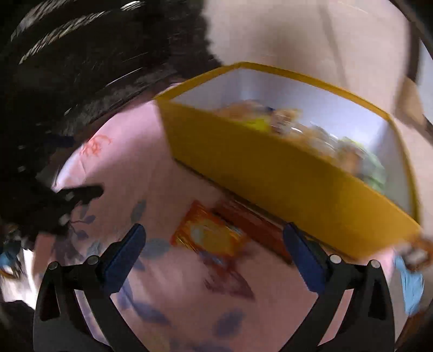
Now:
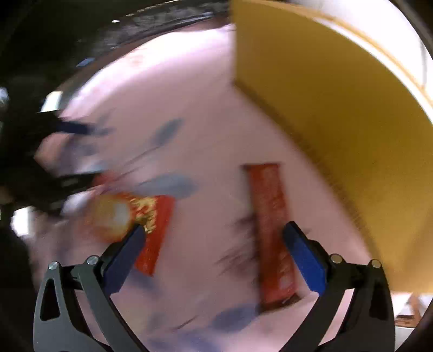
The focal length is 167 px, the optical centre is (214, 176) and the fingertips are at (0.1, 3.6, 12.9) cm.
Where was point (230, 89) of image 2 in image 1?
[174, 164]
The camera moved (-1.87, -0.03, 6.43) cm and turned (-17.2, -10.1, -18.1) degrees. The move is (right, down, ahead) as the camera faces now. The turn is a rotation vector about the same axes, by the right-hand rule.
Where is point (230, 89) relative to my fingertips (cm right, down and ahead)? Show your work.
Match in image 1: (174, 164)
Lens distortion: too large to triangulate
Depth ≈ 17.8 cm
Right of the camera ≈ 1.9 cm
Down from the camera ≈ -10.3 cm
Offset = (right, down, depth) - fingertips = (1.9, -10.3, 17.8) - (0.1, 3.6, 12.9) = (1.8, -13.9, 4.9) cm
If I closed now, would that point be between the fingertips? no
